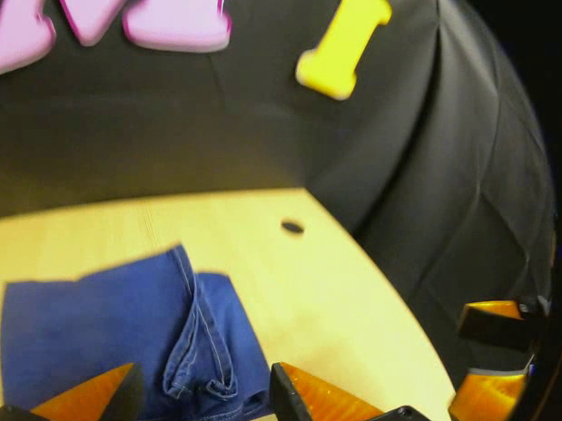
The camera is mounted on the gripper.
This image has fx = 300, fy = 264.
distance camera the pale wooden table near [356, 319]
The pale wooden table near [356, 319] sits about 43.1 cm away.
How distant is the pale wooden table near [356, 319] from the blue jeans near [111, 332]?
roughly 36.7 cm
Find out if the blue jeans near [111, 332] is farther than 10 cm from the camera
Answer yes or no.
yes
